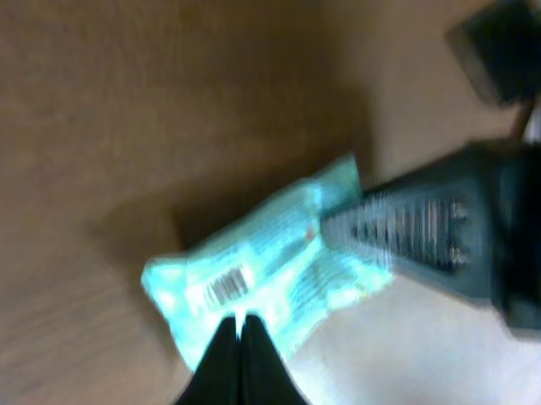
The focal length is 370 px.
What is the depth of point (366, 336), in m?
0.250
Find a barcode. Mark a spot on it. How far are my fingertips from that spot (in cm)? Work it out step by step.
Where the fingertips would meet: pixel (241, 331), depth ≈ 9.5 cm
Barcode: pixel (226, 288), depth ≈ 16.0 cm
Forward = object depth − fingertip depth = 16.0 − 9.5 = 6.5 cm
Right of the fingertips ≈ -0.7 cm
Down from the fingertips ≈ 0.4 cm
Distance = √(forward² + right² + down²) = √(6.5² + (-0.7)² + 0.4²) = 6.5 cm
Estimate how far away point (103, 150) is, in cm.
15.7
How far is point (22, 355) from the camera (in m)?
0.151
